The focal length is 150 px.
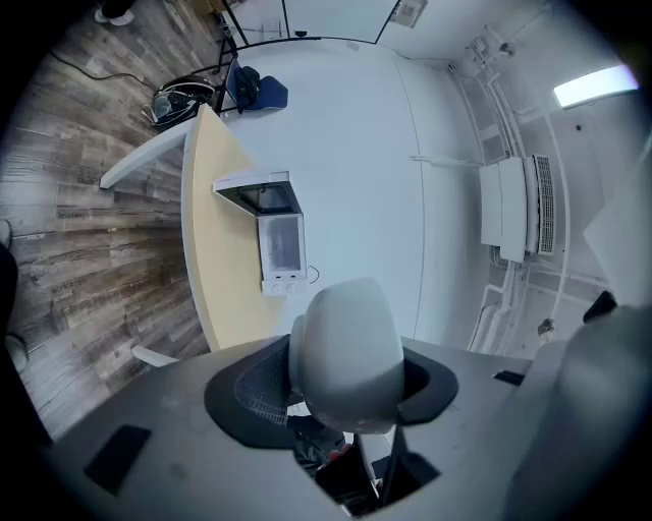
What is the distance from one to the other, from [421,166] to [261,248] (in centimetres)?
158.5

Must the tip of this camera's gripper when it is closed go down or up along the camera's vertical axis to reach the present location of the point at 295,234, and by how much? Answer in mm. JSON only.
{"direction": "up", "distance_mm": 178}

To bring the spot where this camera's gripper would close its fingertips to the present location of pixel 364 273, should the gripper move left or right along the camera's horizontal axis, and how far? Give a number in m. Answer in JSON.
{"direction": "right", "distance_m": 0.316}

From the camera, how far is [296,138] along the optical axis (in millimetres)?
1112

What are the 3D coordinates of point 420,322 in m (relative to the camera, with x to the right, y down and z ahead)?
(1.037, 0.707, 1.512)

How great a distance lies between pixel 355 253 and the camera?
51.83 inches

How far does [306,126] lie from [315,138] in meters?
0.155

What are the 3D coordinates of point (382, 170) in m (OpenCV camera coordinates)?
(0.482, -0.791, 1.211)

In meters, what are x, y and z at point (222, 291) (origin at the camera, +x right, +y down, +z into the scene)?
(-0.338, 0.103, 0.433)

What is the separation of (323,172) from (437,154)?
4.049 feet

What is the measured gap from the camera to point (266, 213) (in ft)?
2.236

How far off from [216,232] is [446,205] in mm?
1876

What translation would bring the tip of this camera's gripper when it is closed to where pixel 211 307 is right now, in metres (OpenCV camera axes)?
(-0.344, 0.087, 0.261)

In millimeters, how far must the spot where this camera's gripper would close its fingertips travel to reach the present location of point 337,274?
1228

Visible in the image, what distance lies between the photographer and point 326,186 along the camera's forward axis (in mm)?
1202

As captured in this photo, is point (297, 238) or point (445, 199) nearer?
point (297, 238)

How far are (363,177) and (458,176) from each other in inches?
45.97

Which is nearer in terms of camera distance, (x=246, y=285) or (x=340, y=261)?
(x=246, y=285)

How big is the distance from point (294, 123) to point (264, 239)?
116.0 centimetres

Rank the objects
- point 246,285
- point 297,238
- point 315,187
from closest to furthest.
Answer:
1. point 246,285
2. point 297,238
3. point 315,187

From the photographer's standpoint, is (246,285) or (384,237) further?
(384,237)

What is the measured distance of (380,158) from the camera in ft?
3.906

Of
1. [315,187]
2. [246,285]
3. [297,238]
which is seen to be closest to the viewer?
[246,285]

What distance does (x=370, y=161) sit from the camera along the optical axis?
1190 mm

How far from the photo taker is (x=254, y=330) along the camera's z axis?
618mm

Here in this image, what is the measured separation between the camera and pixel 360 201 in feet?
4.083

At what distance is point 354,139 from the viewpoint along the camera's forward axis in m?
1.146
